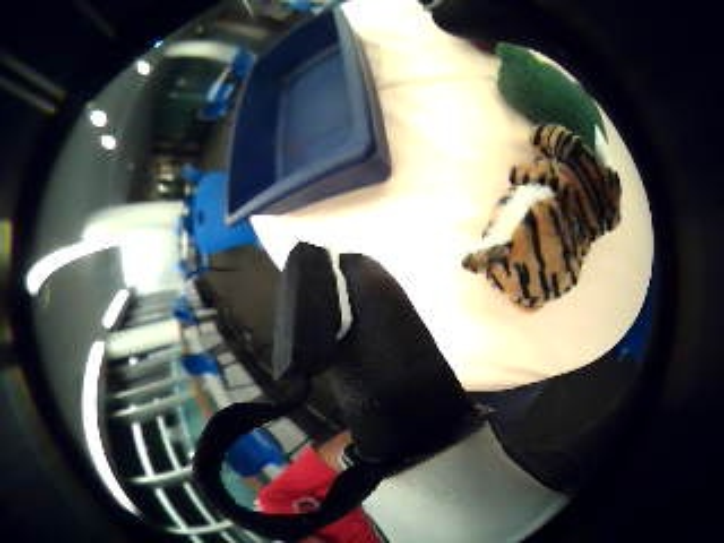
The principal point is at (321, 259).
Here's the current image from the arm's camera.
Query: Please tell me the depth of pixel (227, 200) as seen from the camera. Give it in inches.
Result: 9.2 in.
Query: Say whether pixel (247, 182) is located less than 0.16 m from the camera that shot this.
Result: No.
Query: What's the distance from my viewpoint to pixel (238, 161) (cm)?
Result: 24.2 cm.
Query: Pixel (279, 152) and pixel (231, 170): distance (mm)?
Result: 97 mm.
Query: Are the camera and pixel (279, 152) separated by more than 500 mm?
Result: No.
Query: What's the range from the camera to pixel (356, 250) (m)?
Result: 0.209 m.
